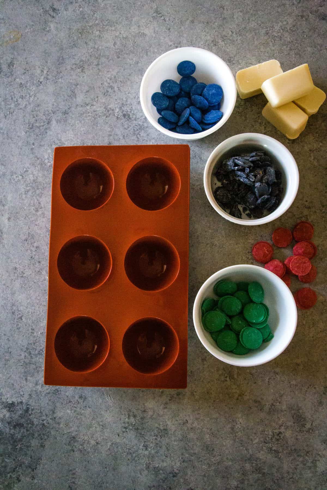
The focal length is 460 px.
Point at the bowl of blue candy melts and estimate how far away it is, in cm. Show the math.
Position in the image: (187, 92)
Opposite edges: (141, 101), (236, 85)
Span in the image = √((236 - 141)² + (101 - 85)²) = 96 px
True span ≈ 12.0 cm
Distance from the camera = focal length · true span / span in the image = 460 · 12.0 / 96 = 57.5 cm
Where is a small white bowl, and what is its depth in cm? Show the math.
Position in the image: (271, 300)
Opposite edges: (205, 282), (291, 339)
Span in the image = √((291 - 205)² + (339 - 282)²) = 103 px
True span ≈ 12.1 cm
Distance from the camera = focal length · true span / span in the image = 460 · 12.1 / 103 = 54.0 cm
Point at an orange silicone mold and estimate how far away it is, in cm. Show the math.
Position in the image: (118, 266)
Opposite edges: (114, 385), (122, 146)
Span in the image = √((122 - 114)² + (385 - 146)²) = 239 px
True span ≈ 27.6 cm
Distance from the camera = focal length · true span / span in the image = 460 · 27.6 / 239 = 53.1 cm
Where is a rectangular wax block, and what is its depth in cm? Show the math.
Position in the image: (288, 85)
Opposite edges: (266, 96), (311, 75)
Span in the image = √((311 - 266)² + (96 - 75)²) = 50 px
True span ≈ 5.9 cm
Distance from the camera = focal length · true span / span in the image = 460 · 5.9 / 50 = 54.3 cm
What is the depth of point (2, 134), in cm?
63.0
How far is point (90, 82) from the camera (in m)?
0.623
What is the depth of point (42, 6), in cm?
63.2
